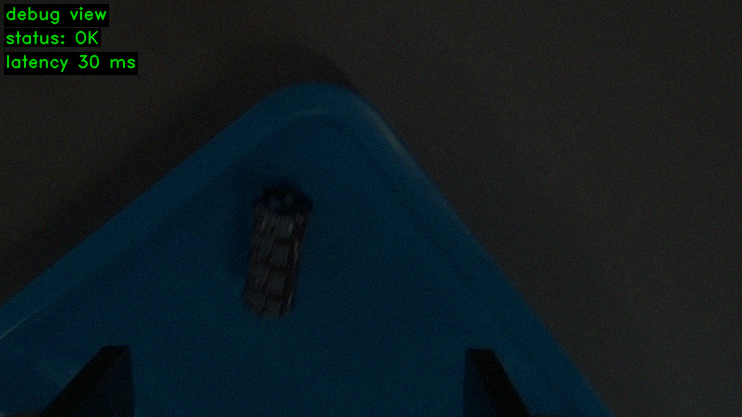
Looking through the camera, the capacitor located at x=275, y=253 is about twenty-seven centimetres away.
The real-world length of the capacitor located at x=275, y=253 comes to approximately seven centimetres.
